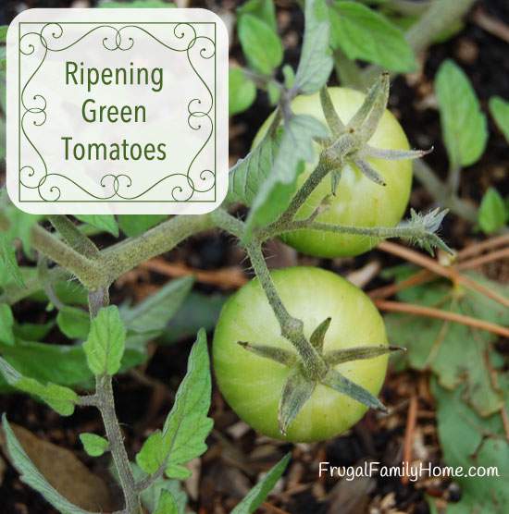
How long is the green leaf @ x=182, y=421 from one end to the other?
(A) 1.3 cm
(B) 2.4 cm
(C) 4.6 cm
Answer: C
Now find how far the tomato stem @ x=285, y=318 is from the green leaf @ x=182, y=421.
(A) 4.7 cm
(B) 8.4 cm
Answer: A
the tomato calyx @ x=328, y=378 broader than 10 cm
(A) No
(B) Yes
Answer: A
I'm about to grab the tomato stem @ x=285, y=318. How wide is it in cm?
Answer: 0.4 cm.
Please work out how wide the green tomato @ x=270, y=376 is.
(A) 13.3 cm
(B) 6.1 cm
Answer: B
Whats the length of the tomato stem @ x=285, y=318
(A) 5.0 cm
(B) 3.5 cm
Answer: A
